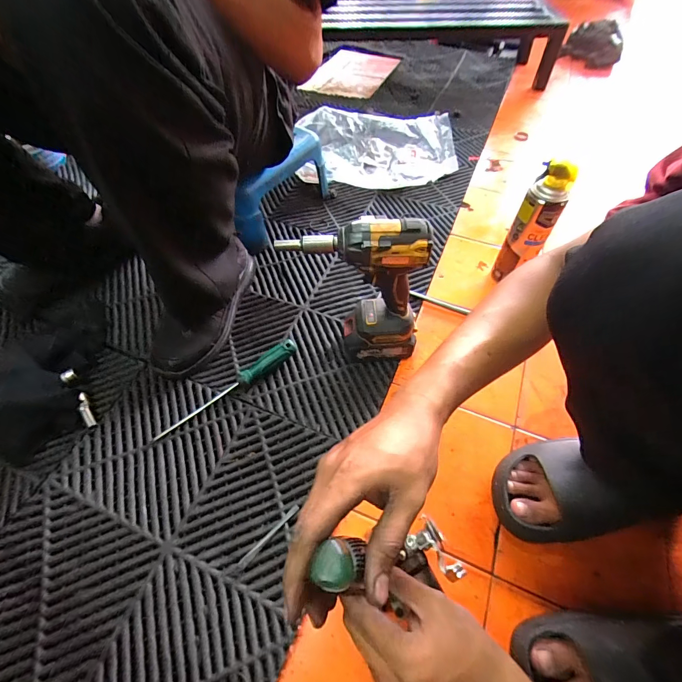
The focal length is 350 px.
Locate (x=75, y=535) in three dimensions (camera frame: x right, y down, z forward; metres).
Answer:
(-0.343, 0.251, 0.478)

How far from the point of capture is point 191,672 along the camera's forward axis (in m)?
0.402

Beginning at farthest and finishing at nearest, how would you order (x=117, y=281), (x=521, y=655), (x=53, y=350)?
(x=117, y=281), (x=53, y=350), (x=521, y=655)

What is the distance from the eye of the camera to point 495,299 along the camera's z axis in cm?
34.9

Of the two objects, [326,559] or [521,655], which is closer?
[326,559]

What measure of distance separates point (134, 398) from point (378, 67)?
1440mm

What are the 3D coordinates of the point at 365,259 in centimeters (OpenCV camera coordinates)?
(3.0, -9.8, 41.5)

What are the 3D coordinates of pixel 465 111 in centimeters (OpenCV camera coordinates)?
(40.0, -73.7, 108.4)

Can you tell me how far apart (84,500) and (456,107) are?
1.331 meters

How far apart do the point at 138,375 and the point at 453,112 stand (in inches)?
44.59

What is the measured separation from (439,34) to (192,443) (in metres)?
1.626

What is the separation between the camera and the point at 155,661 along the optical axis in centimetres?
41.0

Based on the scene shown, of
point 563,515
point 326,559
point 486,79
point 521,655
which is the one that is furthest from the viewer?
point 486,79

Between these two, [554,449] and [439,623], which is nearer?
[439,623]

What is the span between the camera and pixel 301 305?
0.669 metres

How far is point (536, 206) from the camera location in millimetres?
546

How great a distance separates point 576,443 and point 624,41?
1.803 meters

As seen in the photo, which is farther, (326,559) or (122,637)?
(122,637)

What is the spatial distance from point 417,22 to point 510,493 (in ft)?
5.133

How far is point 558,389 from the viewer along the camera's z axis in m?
0.554

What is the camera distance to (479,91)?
1187 mm

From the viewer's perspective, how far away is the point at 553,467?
45.1cm

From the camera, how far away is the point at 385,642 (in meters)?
0.253
